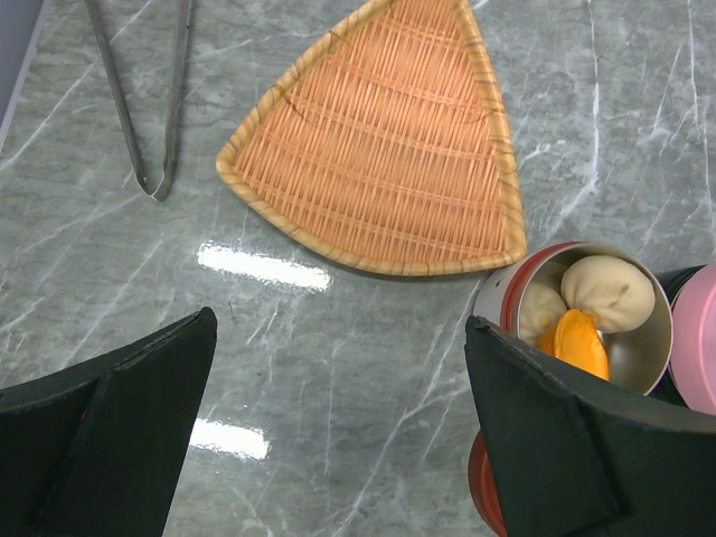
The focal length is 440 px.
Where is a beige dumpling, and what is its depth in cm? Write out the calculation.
Position in the image: (602, 285)
Endpoints: (591, 315), (630, 264)
Apparent size = sqrt((630 - 591)^2 + (315 - 264)^2) = 64 px
Real size: about 4.1 cm
Depth = focal length * real size / apparent size = 440 * 4.1 / 64 = 28.2 cm
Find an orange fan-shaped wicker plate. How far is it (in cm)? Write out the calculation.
Position in the image: (374, 153)
Endpoints: (217, 162), (507, 124)
Apparent size = sqrt((507 - 217)^2 + (162 - 124)^2) = 292 px
Real size: about 21.7 cm
Depth = focal length * real size / apparent size = 440 * 21.7 / 292 = 32.7 cm
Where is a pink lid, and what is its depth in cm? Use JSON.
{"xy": [695, 308], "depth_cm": 28.9}
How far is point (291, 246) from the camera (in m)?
0.34
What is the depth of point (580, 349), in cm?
28.3
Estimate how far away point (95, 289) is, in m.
0.32
